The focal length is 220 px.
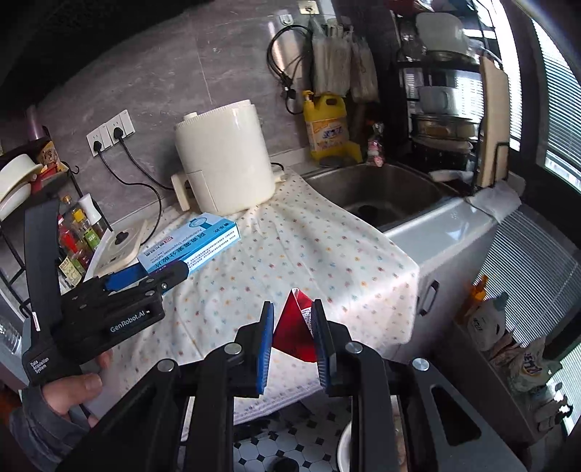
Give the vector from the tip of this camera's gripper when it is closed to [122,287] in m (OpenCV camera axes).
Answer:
(-0.176, 0.003, 0.054)

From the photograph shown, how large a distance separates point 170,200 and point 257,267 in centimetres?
50.2

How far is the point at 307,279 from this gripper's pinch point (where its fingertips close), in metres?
0.197

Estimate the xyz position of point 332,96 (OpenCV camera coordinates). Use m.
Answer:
(0.135, -0.488, 0.587)

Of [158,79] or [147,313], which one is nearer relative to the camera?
[147,313]

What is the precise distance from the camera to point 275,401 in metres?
0.398

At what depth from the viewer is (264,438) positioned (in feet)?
2.608

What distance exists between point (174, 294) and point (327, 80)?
710 millimetres

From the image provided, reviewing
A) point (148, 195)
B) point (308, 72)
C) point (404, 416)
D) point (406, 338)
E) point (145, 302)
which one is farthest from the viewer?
point (148, 195)

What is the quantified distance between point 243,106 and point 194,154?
0.490 feet

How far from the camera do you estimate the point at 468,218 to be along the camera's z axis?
35.0cm

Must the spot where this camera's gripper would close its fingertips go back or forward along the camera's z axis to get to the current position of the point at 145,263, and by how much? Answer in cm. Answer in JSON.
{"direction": "forward", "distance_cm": 6.5}

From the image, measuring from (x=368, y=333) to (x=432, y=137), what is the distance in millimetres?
510

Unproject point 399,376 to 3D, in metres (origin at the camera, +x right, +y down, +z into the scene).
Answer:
(0.040, 0.046, 0.064)

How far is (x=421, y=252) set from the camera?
320 mm

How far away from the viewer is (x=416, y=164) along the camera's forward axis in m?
0.545

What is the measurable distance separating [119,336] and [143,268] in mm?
117

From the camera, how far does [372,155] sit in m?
0.523

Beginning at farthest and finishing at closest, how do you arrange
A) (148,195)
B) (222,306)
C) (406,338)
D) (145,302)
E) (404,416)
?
(148,195) > (406,338) > (222,306) > (145,302) > (404,416)

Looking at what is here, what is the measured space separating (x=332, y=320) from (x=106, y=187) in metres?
0.797

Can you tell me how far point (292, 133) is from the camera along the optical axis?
0.687 metres

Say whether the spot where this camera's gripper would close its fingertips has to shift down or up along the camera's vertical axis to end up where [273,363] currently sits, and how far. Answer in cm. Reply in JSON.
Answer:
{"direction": "down", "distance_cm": 12.2}

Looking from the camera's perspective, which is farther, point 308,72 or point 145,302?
point 308,72

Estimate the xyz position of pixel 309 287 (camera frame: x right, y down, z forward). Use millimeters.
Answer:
(27, 55, 311)

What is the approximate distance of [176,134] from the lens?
15.85 inches

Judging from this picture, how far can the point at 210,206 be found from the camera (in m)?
0.504

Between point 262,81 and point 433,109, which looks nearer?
point 433,109
